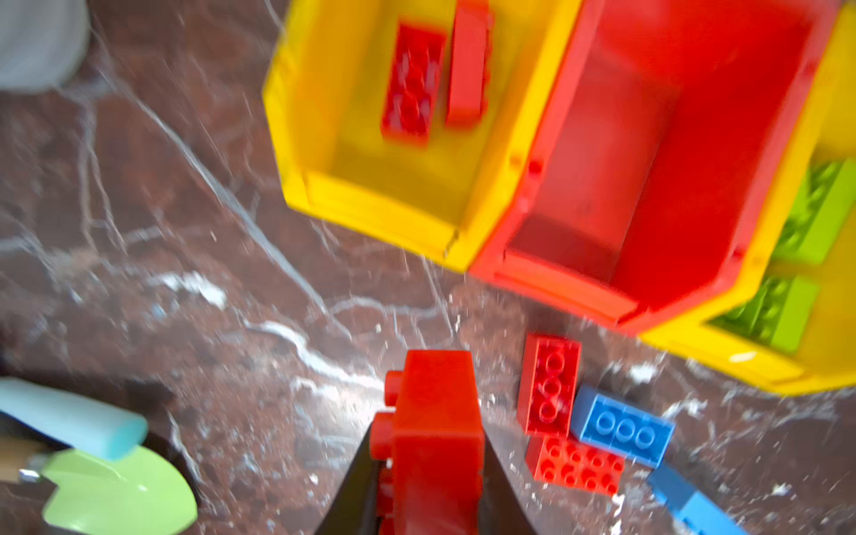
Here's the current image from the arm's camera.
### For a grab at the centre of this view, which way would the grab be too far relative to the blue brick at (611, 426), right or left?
Left

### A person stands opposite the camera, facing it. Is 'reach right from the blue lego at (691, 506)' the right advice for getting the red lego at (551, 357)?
Yes

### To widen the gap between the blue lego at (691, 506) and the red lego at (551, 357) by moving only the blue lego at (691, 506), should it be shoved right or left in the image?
Right

